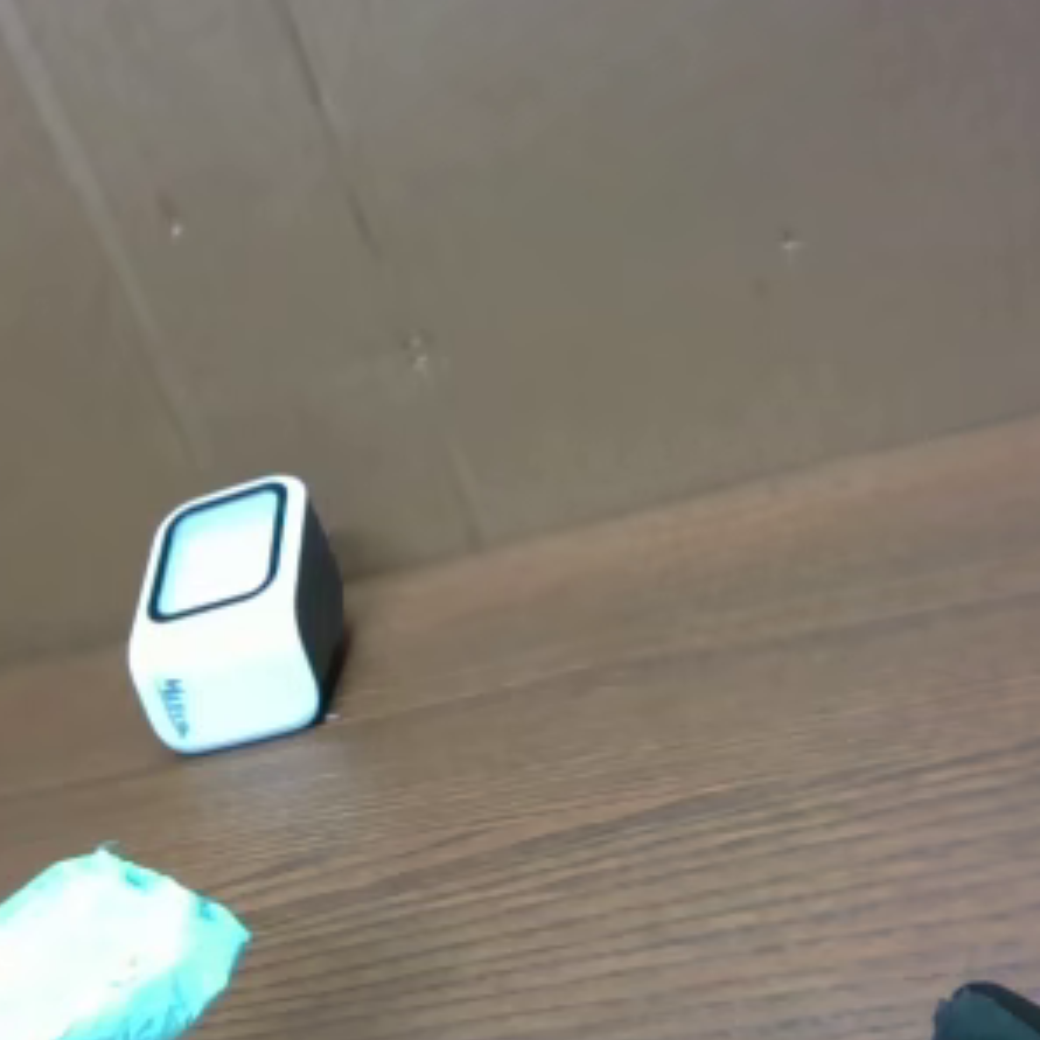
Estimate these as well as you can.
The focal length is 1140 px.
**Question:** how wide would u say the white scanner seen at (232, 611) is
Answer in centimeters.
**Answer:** Looks like 10.8 cm.

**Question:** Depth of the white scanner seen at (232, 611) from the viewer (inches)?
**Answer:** About 20.9 in.

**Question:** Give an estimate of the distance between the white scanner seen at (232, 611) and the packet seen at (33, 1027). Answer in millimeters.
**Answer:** Best guess: 311 mm.

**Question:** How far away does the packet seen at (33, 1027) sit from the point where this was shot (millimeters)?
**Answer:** Looks like 231 mm.

